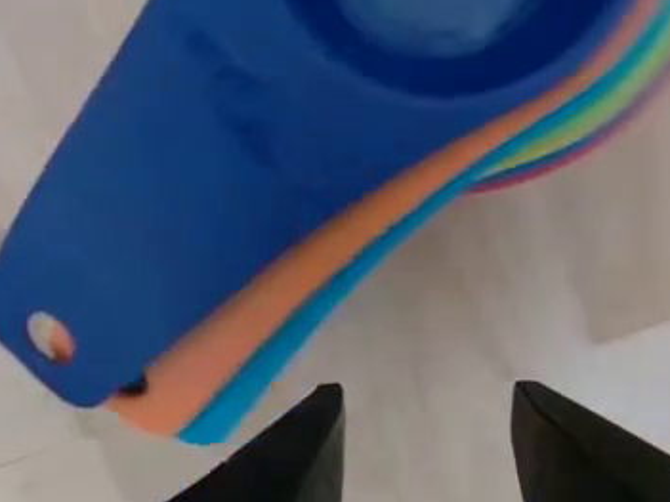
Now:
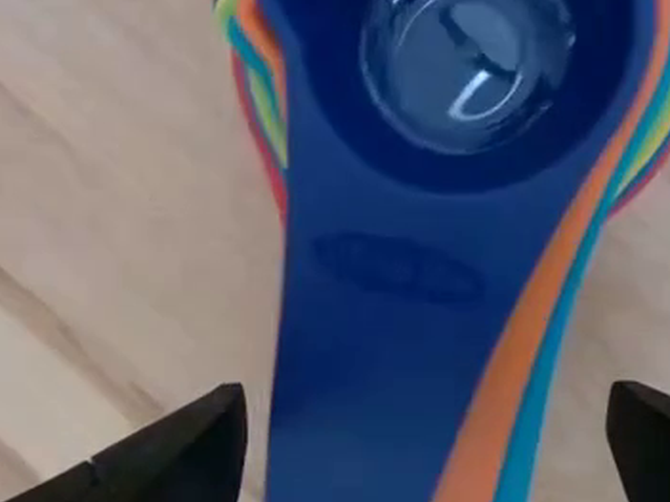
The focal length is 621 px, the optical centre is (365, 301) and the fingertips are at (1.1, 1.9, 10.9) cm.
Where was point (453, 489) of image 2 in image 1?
[186, 357]
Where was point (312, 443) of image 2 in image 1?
[58, 232]
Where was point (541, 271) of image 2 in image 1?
[384, 193]
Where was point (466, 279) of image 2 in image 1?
[306, 157]
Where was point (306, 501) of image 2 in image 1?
[32, 294]
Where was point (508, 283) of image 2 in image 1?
[346, 186]
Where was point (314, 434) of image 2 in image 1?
[64, 222]
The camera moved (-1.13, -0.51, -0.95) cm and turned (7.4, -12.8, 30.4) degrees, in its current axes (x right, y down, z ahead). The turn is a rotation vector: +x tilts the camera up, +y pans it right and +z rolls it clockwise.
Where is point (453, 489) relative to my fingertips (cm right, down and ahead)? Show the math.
Same point in image 1: (186, 357)
Lens distortion: small
Without the rotation = (186, 357) rotated by (-7.4, 12.8, -30.4) degrees = (393, 480)
Parallax in x = 393 − 453 = -60 px
Pixels from centre = 393 − 365 = 28 px
Depth = (focal length × move right − pixels from centre × move ahead) / parallax = (621 × (-1.13) − 28 × (-0.95)) / (-60) = (-701.73 − (-26.6)) / (-60) = -675.13 / (-60) = 11.3 cm
Right of the camera = (x − centre x) × depth / focal length = (453 − 365) × 11.3 / 621 = 1.6 cm
Down from the camera = (y − centre y) × depth / focal length = (489 − 301) × 11.3 / 621 = 3.4 cm
From the fingertips = (right, down, depth) − fingertips = (1.6, 3.4, 11.3) − (1.1, 1.9, 10.9) = (0.5, 1.5, 0.4) cm
Would the fingertips close on that exact spot? maybe
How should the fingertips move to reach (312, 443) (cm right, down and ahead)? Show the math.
Same point in image 1: (58, 232)
Lens distortion: small
Without the rotation = (58, 232) rotated by (-7.4, 12.8, -30.4) degrees = (235, 430)
Parallax in x = 235 − 312 = -77 px
Pixels from centre = 235 − 365 = -130 px
Depth = (focal length × move right − pixels from centre × move ahead) / parallax = (621 × (-1.13) − (-130) × (-0.95)) / (-77) = (-701.73 − 123.5) / (-77) = -825.23 / (-77) = 10.7 cm
Right of the camera = (x − centre x) × depth / focal length = (312 − 365) × 10.7 / 621 = -0.9 cm
Down from the camera = (y − centre y) × depth / focal length = (443 − 301) × 10.7 / 621 = 2.4 cm
From the fingertips = (right, down, depth) − fingertips = (-0.9, 2.4, 10.7) − (1.1, 1.9, 10.9) = (-2.0, 0.5, -0.2) cm
Would the fingertips close on that exact spot? yes
